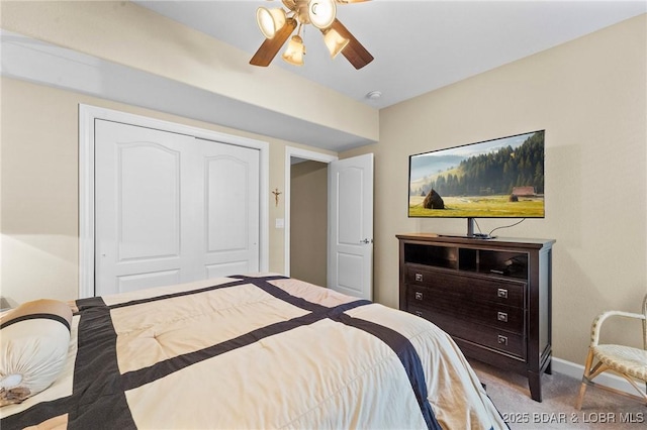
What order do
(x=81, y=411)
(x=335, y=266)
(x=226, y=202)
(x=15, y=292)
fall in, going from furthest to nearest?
(x=335, y=266)
(x=226, y=202)
(x=15, y=292)
(x=81, y=411)

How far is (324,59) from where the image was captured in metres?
2.41

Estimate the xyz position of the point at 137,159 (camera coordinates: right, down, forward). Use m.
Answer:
(-1.67, -0.49, 2.46)

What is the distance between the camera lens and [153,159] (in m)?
2.55

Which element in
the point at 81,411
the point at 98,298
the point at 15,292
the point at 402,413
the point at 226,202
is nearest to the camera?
the point at 81,411

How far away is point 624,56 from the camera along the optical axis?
1936mm

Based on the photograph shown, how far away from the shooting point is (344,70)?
8.50ft

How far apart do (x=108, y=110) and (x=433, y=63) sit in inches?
111

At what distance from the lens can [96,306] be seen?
4.57 feet

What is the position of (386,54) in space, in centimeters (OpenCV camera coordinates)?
(54, -137, 234)

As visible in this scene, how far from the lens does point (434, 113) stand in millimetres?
2994

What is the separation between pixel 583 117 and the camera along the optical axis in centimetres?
210

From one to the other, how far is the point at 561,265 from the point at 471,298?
30.5 inches

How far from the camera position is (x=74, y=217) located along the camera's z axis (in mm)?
2141

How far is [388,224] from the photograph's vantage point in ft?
11.2

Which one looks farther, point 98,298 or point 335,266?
point 335,266

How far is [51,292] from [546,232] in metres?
3.90

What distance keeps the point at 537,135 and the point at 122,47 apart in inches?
115

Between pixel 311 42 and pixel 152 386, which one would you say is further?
pixel 311 42

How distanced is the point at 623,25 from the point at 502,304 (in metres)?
2.15

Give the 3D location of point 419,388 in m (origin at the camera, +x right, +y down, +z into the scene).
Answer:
(0.36, 0.65, 1.03)

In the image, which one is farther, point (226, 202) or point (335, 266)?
point (335, 266)

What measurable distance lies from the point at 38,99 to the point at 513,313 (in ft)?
12.3
